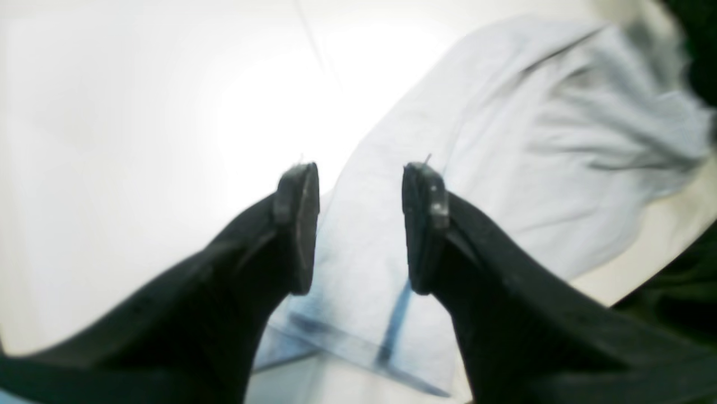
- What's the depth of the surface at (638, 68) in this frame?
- 32.1 cm.
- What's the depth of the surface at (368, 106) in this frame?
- 27.6 cm.
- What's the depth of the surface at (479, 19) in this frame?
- 31.7 cm.
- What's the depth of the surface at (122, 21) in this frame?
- 24.9 cm.
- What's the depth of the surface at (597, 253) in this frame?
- 28.8 cm.
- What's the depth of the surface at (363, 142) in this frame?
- 26.7 cm.
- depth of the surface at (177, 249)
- 22.4 cm.
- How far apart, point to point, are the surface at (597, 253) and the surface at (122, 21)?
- 46.9 cm.
